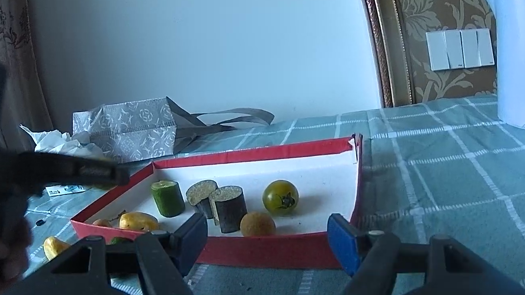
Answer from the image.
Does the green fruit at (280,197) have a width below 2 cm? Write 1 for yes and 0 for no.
0
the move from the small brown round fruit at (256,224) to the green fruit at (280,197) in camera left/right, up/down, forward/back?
2.2 cm right, then 1.7 cm up, then 3.3 cm forward
